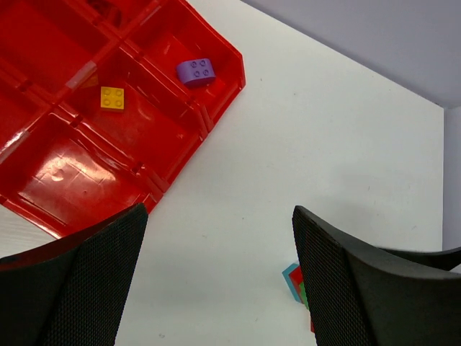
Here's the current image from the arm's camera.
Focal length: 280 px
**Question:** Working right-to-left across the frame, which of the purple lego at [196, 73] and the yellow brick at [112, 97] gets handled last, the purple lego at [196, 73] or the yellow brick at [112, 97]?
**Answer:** the yellow brick

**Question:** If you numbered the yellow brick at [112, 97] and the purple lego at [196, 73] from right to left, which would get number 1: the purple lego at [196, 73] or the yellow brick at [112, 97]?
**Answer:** the purple lego

